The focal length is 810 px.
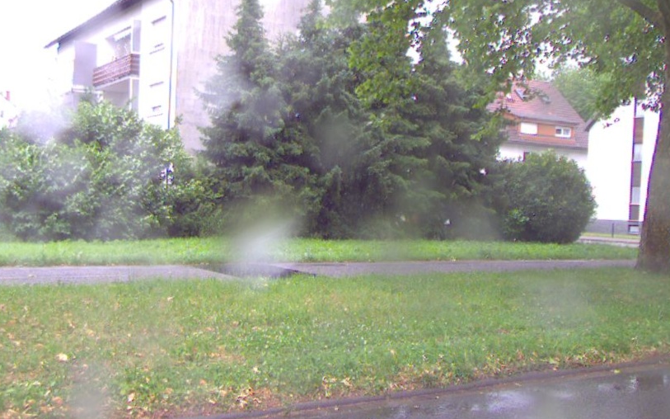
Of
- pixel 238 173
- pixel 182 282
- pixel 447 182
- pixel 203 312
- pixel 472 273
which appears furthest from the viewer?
pixel 447 182

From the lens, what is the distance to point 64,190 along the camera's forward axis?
2323cm

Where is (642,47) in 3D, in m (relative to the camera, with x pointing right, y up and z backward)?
(9.55, 4.92, -27.39)

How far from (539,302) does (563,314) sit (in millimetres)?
629

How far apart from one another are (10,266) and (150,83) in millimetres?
24811

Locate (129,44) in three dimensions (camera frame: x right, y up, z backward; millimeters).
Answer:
(-9467, 7342, -36518)

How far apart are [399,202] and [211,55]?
994 centimetres

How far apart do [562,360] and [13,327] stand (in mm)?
5363

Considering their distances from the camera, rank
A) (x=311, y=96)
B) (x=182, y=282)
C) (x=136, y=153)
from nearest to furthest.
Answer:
(x=182, y=282) → (x=136, y=153) → (x=311, y=96)

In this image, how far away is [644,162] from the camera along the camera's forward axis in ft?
56.4

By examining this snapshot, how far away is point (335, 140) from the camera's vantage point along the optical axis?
102ft

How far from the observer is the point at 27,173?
23046 millimetres

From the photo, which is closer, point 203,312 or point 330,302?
point 203,312

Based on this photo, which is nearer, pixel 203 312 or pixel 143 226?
pixel 203 312

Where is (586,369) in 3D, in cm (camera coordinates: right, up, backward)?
(245, -152, -849)

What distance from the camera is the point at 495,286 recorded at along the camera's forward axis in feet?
42.5

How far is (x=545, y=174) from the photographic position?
36.5 meters

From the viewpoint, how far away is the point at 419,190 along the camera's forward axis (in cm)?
3352

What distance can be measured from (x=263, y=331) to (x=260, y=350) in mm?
641

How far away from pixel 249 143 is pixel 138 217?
243 inches

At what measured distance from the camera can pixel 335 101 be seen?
31.5 metres

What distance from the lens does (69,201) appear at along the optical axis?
2279 centimetres
